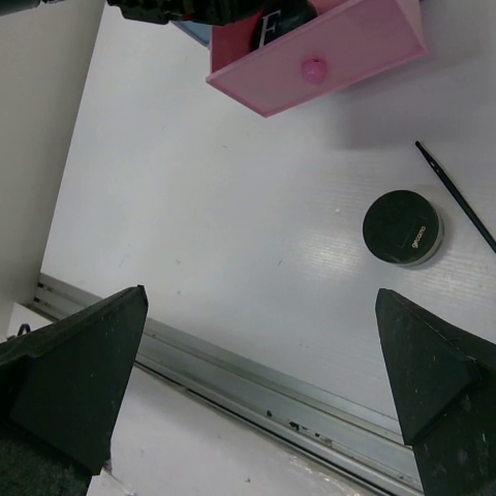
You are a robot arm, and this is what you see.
How far into the scene is the round black jar, counting from the camera?
331 millimetres.
How far into the scene is the metal rail, counting from the camera?
419 millimetres.
How far into the scene is the thin black brush, counting from the camera?
322 millimetres.
Does the end effector need a leftward or rightward shift to align with the round black jar?
right
Is the thin black brush to the gripper's left or to its right?
Right, no doubt.
